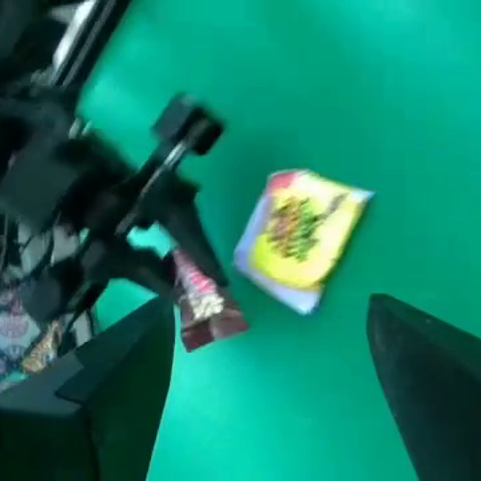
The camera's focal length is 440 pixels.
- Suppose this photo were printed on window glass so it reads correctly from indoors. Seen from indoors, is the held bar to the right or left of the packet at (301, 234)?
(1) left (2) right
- (1)
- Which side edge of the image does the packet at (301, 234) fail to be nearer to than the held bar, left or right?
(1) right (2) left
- (2)
